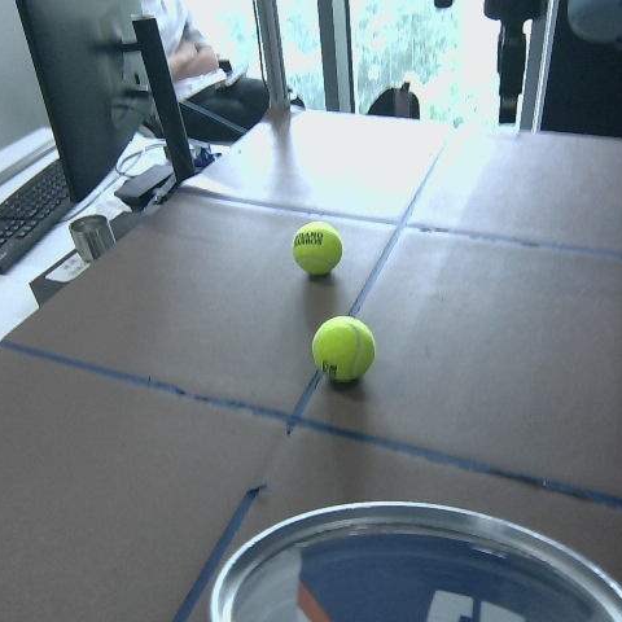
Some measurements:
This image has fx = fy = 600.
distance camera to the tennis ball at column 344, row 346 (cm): 62.7
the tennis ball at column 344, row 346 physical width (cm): 6.6
